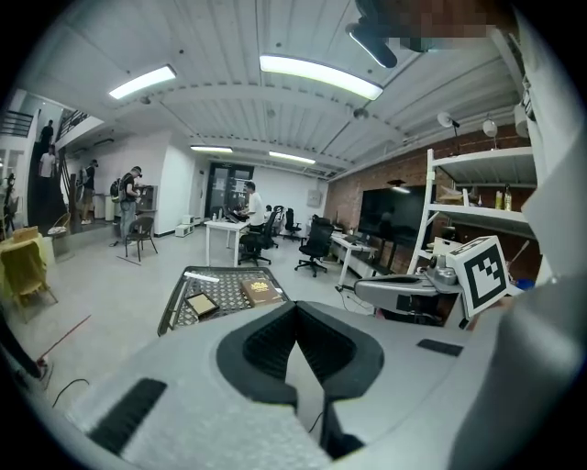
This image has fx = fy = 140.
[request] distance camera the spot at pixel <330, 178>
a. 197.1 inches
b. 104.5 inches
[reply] a.
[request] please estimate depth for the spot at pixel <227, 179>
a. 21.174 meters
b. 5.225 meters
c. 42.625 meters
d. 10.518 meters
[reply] b.
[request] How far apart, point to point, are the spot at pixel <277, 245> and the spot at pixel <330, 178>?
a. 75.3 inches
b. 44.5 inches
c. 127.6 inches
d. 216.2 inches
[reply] c.
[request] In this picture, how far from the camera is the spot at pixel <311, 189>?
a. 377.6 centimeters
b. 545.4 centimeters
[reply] b.
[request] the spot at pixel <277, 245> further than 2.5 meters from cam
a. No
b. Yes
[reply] b.
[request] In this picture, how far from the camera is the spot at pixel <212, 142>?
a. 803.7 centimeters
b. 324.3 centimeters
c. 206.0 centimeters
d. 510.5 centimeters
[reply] b.
